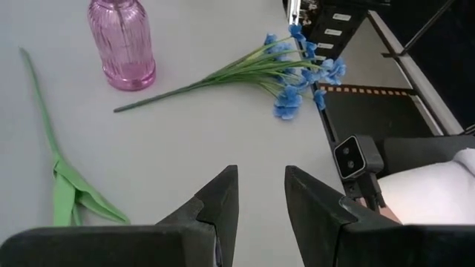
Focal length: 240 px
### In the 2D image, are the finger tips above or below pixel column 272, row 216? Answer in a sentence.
The finger tips appear above pixel column 272, row 216 in the 2D image.

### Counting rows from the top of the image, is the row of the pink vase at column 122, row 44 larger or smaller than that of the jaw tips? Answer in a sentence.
The row number is smaller for the pink vase at column 122, row 44.

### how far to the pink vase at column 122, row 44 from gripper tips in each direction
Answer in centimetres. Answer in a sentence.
14.0 centimeters to the left, 6.0 centimeters up and 18.5 centimeters forward to get there.

